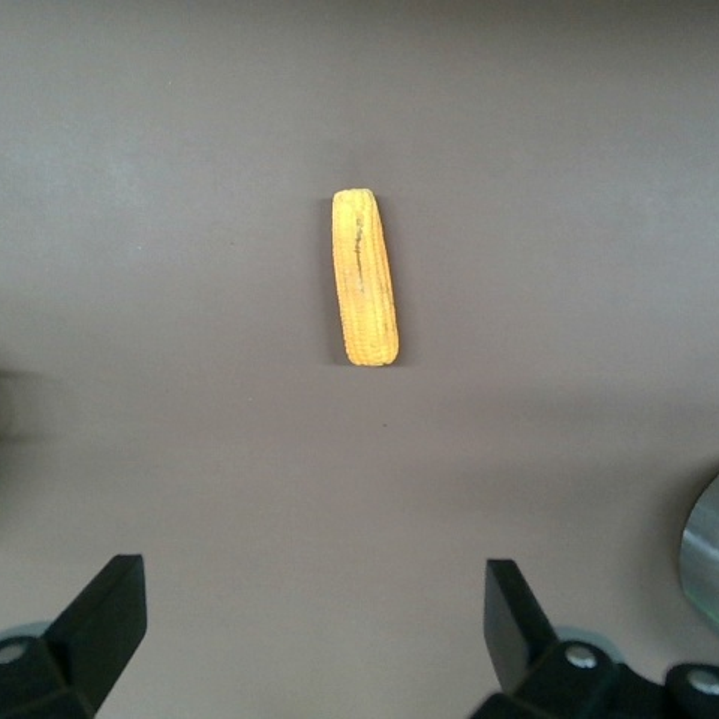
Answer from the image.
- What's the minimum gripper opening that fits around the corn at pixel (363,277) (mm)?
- roughly 46 mm
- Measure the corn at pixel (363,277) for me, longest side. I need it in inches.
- roughly 5.9 in
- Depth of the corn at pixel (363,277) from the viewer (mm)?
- roughly 495 mm
